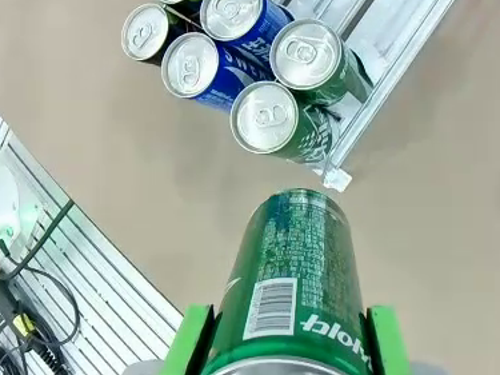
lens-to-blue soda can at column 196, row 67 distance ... 14 in
